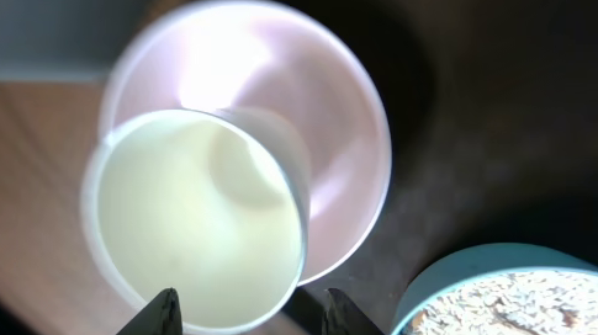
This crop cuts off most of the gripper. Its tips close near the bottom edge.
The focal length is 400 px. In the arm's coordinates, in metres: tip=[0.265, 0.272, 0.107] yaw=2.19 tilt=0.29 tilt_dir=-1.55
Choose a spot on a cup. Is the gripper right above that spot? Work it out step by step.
Cup: at (223, 185)
Going straight down, the gripper lands at: (303, 186)
Offset right in the picture ≈ -0.041 m
Offset up in the picture ≈ 0.000 m
Picture right, in the arm's axes = (cos(yaw), sin(yaw)) = (cos(2.19), sin(2.19)) = (-0.580, 0.814)
Picture up, in the arm's axes = (-sin(yaw), cos(yaw)) = (-0.814, -0.580)
Move = offset right × picture right + offset up × picture up = -0.041 × (-0.580, 0.814) + 0.000 × (-0.814, -0.580) = (0.024, -0.033) m
New position = tip + move = (0.265, 0.272) + (0.024, -0.033) = (0.289, 0.239) m
Length of the move = √(0.024² + (-0.033)²) = 0.041 m
Lined up (within 0.02 m)? 0.041 ≥ 0.02, so no
